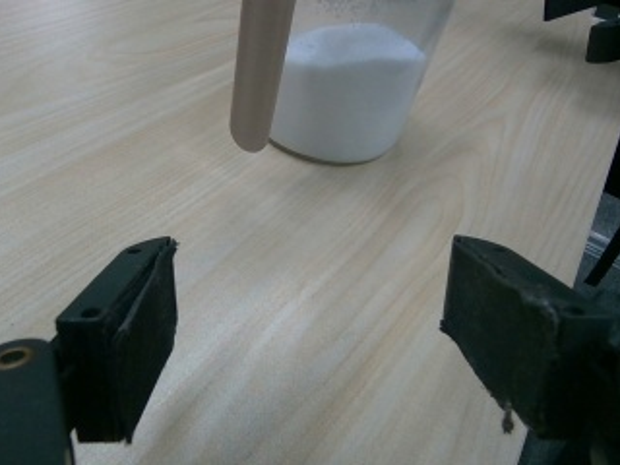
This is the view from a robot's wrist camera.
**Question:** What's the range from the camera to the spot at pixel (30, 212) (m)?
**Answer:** Along the camera's viewing axis, the spot at pixel (30, 212) is 0.149 meters out.

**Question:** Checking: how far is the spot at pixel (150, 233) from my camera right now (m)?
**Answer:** The photo places the spot at pixel (150, 233) at a depth of 0.153 meters.

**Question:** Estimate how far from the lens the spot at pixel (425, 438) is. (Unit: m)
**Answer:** The spot at pixel (425, 438) is at a depth of 0.123 meters.

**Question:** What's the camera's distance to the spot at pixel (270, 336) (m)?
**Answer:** From the viewpoint of this photo, the spot at pixel (270, 336) is 0.135 meters away.

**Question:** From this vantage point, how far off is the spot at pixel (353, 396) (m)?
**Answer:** The spot at pixel (353, 396) has a depth from the camera of 0.127 meters.

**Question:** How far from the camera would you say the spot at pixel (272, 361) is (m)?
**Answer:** The photo places the spot at pixel (272, 361) at a depth of 0.129 meters.

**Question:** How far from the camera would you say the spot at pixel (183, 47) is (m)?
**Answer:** The estimated depth of the spot at pixel (183, 47) from the camera is 0.257 meters.

